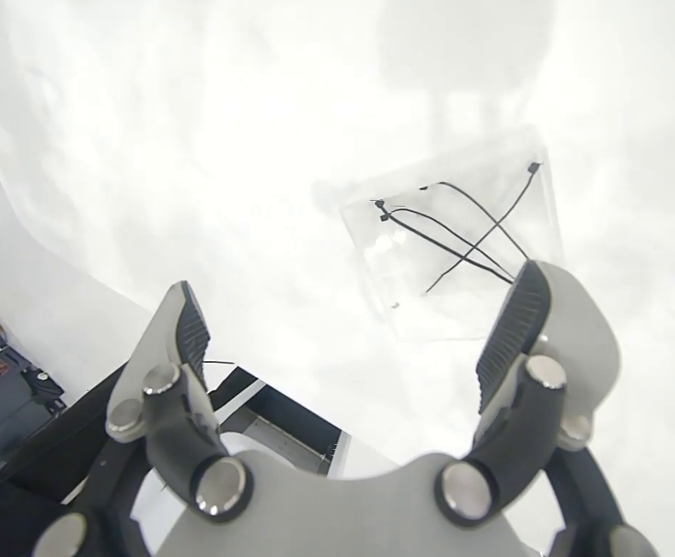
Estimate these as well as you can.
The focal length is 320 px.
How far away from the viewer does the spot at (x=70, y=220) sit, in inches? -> Around 14.6 in.
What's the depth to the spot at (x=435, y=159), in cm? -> Roughly 16.9 cm.
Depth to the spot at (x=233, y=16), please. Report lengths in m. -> The spot at (x=233, y=16) sits about 0.172 m away.
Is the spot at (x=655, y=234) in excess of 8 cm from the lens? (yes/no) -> yes
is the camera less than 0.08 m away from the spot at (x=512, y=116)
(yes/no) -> no
